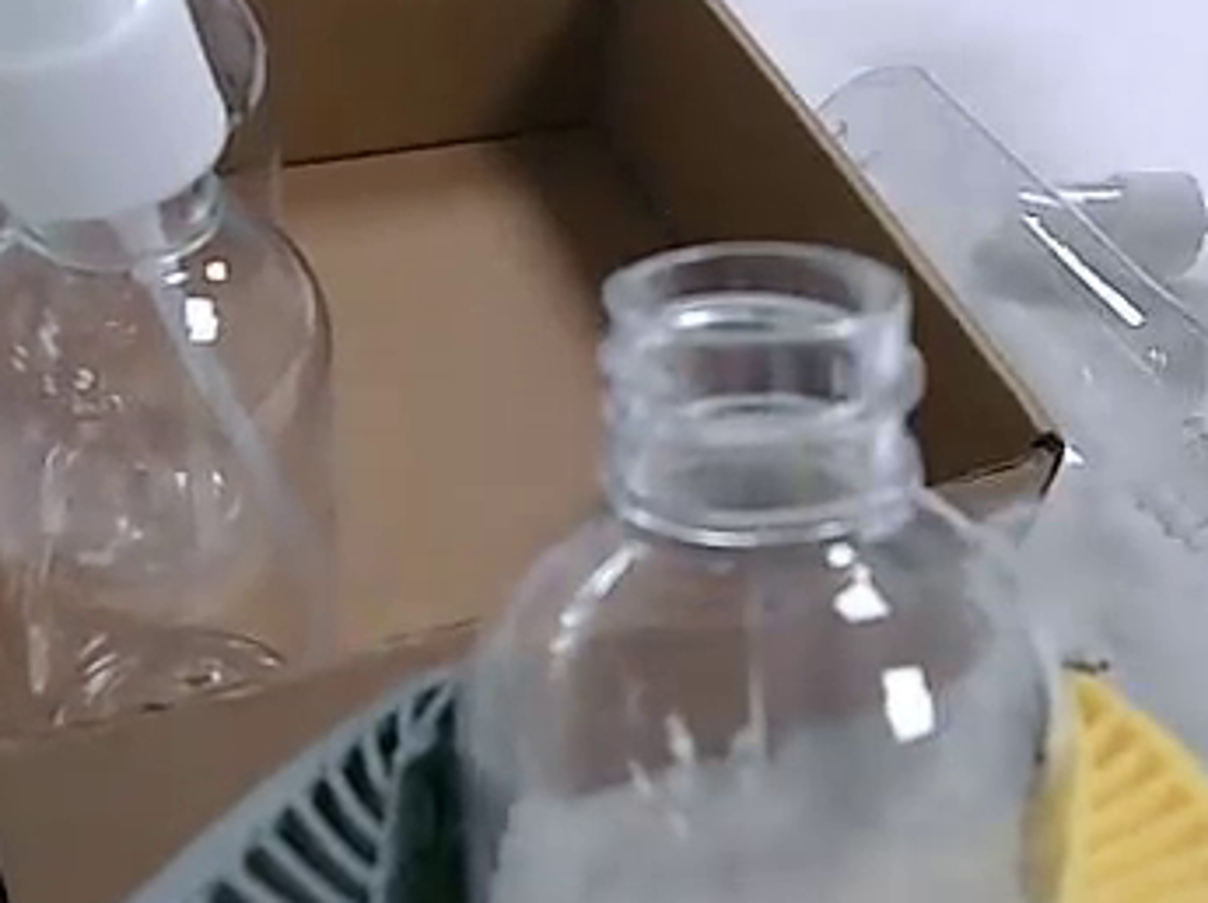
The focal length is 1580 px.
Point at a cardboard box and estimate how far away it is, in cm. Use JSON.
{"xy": [519, 113], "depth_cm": 40.2}
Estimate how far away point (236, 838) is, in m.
0.102
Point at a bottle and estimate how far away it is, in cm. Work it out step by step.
Position in the image: (761, 701)
Edge pixels: (463, 757), (1045, 757)
Size in pixels = 1045 − 463 = 582 px
True size ≈ 4.1 cm
Depth = focal length × true size / size in pixels = 1580 × 4.1 / 582 = 11.1 cm
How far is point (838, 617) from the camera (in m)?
0.105
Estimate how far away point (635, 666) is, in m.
0.107
